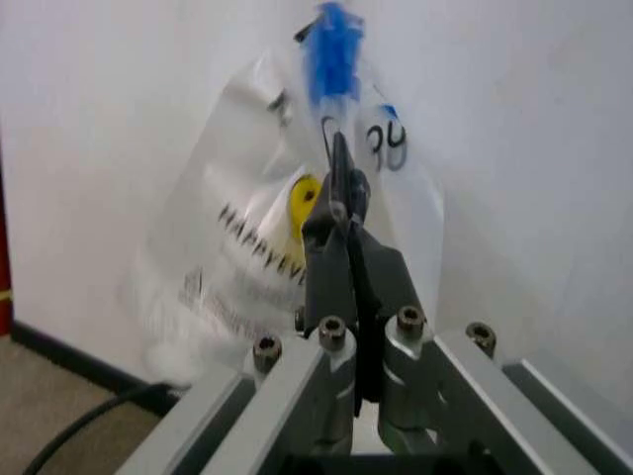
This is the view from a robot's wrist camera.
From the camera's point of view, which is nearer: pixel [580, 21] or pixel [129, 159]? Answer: pixel [580, 21]
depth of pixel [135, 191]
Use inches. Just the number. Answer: 25.5
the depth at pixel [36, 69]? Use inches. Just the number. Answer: 26.7
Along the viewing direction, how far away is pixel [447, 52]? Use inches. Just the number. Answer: 17.7
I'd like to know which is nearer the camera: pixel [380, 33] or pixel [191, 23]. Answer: pixel [380, 33]
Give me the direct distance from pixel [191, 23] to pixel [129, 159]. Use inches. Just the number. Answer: 9.5
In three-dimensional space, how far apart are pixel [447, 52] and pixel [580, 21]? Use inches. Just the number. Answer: 6.2
